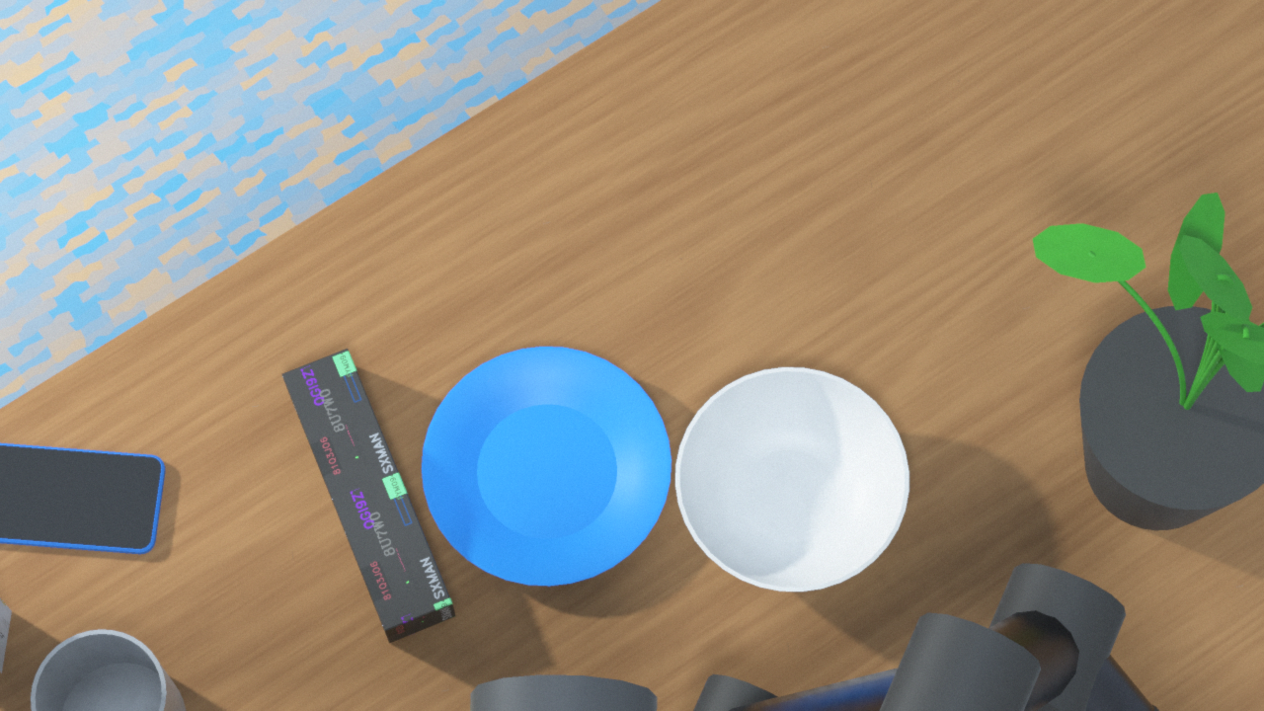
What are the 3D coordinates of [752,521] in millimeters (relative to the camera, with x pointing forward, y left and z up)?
(2072, -85, -118)

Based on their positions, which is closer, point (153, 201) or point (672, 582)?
point (672, 582)

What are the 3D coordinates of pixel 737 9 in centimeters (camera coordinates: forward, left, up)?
(220.6, -7.9, 26.0)

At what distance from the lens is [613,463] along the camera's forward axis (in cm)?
208.7

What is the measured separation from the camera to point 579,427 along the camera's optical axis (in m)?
2.095

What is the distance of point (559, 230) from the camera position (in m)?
2.149

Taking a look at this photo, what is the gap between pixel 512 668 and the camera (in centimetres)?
204.3

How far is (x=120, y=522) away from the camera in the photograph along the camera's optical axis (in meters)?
2.070

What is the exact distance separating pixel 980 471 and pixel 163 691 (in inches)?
23.36

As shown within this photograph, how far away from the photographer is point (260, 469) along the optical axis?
2091 millimetres

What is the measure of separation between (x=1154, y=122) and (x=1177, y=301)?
1.499ft

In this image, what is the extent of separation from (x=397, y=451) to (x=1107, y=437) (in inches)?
19.84

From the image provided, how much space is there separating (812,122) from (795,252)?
0.104 meters

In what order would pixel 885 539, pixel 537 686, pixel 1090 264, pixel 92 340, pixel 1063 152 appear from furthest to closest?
pixel 92 340, pixel 1063 152, pixel 885 539, pixel 1090 264, pixel 537 686

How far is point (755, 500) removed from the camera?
6.815ft

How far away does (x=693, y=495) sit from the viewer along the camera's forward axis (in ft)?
6.734

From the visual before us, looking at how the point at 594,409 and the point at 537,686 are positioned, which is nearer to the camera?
the point at 537,686
